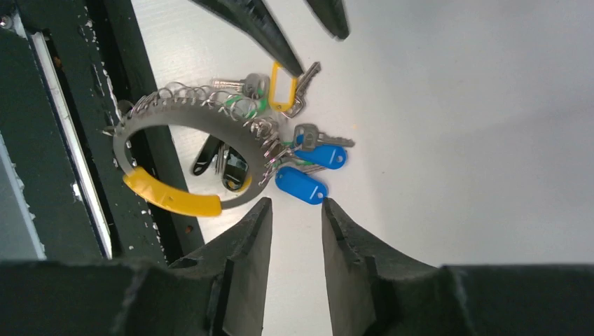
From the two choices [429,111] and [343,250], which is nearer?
[343,250]

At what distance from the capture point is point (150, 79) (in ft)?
0.912

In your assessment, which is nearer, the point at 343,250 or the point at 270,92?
the point at 343,250

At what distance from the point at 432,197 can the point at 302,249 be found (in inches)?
4.94

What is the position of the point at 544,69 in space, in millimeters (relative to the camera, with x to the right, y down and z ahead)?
(201, -81, 244)

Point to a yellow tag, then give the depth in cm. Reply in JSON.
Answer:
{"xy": [282, 87], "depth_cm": 26.2}

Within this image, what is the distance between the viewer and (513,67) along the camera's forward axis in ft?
0.806

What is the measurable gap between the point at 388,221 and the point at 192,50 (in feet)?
0.759

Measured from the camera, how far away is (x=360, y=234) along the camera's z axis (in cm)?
9.6

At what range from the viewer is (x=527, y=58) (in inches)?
9.61

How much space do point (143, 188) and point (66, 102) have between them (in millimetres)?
131

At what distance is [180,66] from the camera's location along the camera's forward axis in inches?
10.54

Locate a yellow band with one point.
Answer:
(171, 199)

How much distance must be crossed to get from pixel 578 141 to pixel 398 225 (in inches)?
6.41

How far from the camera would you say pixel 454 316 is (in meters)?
0.031

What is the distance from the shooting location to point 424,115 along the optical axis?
0.838 ft

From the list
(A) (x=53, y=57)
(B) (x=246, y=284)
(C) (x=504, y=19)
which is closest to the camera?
(B) (x=246, y=284)

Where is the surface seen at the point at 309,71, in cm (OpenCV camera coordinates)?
(0.8, -8.3, 25.7)

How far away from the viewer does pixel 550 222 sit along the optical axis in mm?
257
